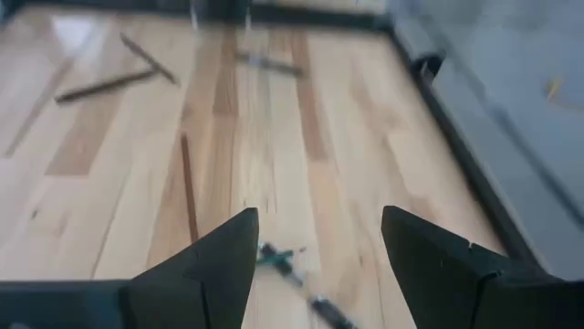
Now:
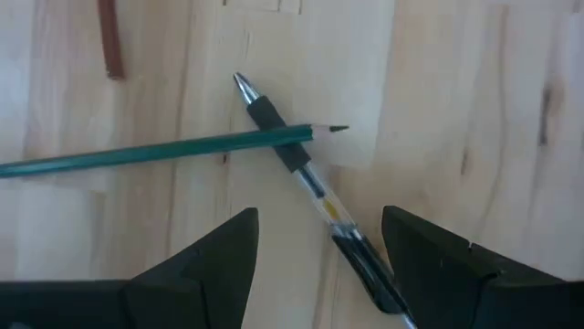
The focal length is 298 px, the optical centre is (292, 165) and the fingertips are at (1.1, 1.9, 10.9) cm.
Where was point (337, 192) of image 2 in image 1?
[309, 282]
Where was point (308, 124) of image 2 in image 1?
[289, 249]
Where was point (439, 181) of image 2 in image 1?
[352, 271]
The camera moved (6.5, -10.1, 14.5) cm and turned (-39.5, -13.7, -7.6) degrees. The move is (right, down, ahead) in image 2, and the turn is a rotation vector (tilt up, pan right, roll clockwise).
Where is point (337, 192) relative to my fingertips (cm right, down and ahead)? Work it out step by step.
Match in image 1: (309, 282)
Lens distortion: small
Corrected for the turn = (309, 282) rotated by (39.5, 13.7, 7.6) degrees = (382, 74)
Parallax in y = 74 − 192 = -118 px
Pixels from centre = 74 − 165 = -91 px
Depth = (focal length × move down − pixels from centre × move ahead) / parallax = (298 × (-10.1) − (-91) × 14.5) / (-118) = (-3009.8 − (-1319.5)) / (-118) = -1690.3 / (-118) = 14.3 cm
Right of the camera = (x − centre x) × depth / focal length = (337 − 292) × 14.3 / 298 = 2.2 cm
Down from the camera = (y − centre y) × depth / focal length = (192 − 165) × 14.3 / 298 = 1.3 cm
Offset = (right, down, depth) − fingertips = (2.2, 1.3, 14.3) − (1.1, 1.9, 10.9) = (1.1, -0.6, 3.4) cm
If I closed now, would that point be between the fingertips? no
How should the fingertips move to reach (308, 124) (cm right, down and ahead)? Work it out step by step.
Match in image 1: (289, 249)
Lens distortion: small
Corrected for the turn = (289, 249) rotated by (39.5, 13.7, 7.6) degrees = (369, 37)
Parallax in y = 37 − 124 = -87 px
Pixels from centre = 37 − 165 = -128 px
Depth = (focal length × move down − pixels from centre × move ahead) / parallax = (298 × (-10.1) − (-128) × 14.5) / (-87) = (-3009.8 − (-1856)) / (-87) = -1153.8 / (-87) = 13.3 cm
Right of the camera = (x − centre x) × depth / focal length = (308 − 292) × 13.3 / 298 = 0.7 cm
Down from the camera = (y − centre y) × depth / focal length = (124 − 165) × 13.3 / 298 = -1.8 cm
Offset = (right, down, depth) − fingertips = (0.7, -1.8, 13.3) − (1.1, 1.9, 10.9) = (-0.4, -3.7, 2.4) cm
If I closed now, would that point be between the fingertips? no
